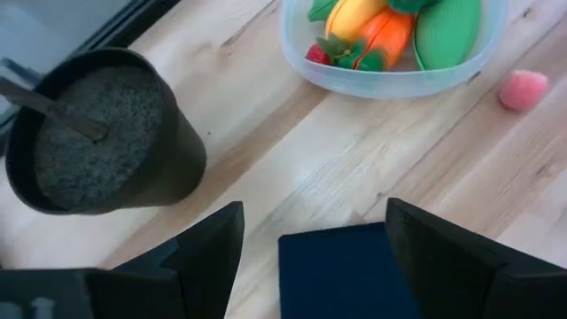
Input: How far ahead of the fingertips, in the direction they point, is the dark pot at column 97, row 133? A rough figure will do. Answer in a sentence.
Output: In the pointing direction, the distance still to close between the jaws and the dark pot at column 97, row 133 is 10 centimeters.
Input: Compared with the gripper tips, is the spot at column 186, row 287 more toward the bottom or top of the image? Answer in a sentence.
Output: The spot at column 186, row 287 is nearer the bottom of the image than the gripper tips.
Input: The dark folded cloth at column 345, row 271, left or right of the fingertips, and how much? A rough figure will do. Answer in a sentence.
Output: Laterally, the dark folded cloth at column 345, row 271 lies away from the gripper tips by 3 centimeters right.
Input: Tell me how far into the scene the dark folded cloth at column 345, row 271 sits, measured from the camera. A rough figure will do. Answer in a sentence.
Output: The z-distance from the camera to the dark folded cloth at column 345, row 271 is 22 centimeters.
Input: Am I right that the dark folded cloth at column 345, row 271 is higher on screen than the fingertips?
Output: No.
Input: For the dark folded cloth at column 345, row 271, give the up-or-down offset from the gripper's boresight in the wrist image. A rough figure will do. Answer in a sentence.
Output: The gripper's vertical error to the dark folded cloth at column 345, row 271, expressed in its own frame, is 10 centimeters down.
